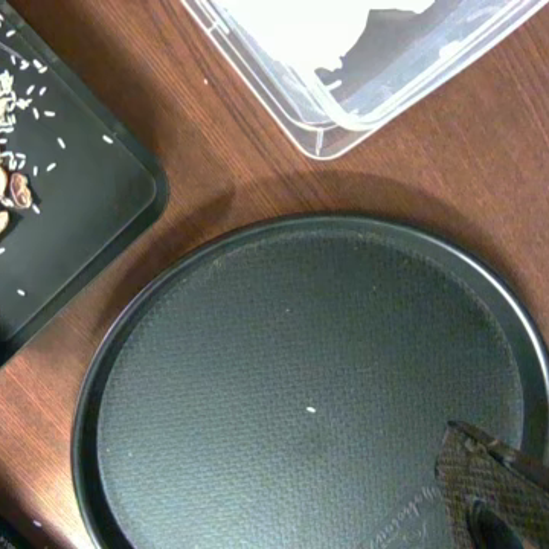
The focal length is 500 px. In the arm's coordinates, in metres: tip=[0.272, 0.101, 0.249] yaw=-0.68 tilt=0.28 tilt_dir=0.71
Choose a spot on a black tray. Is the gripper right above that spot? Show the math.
Black tray: at (328, 334)
Spot straight below the gripper: (183, 259)
Gap right in the picture ≈ 0.109 m
Gap up in the picture ≈ -0.058 m
Picture right, in the arm's axes = (cos(yaw), sin(yaw)) = (cos(-0.68), sin(-0.68)) = (0.778, -0.629)
Picture up, in the arm's axes = (-sin(yaw), cos(yaw)) = (0.629, 0.778)
Move = gap right × picture right + gap up × picture up = 0.109 × (0.778, -0.629) + (-0.058) × (0.629, 0.778) = (0.048, -0.114) m
New position = tip + move = (0.272, 0.101) + (0.048, -0.114) = (0.320, -0.013) m
Length of the move = √(0.048² + (-0.114)²) = 0.124 m
Lined up (within 0.02 m)? 0.124 ≥ 0.02, so no
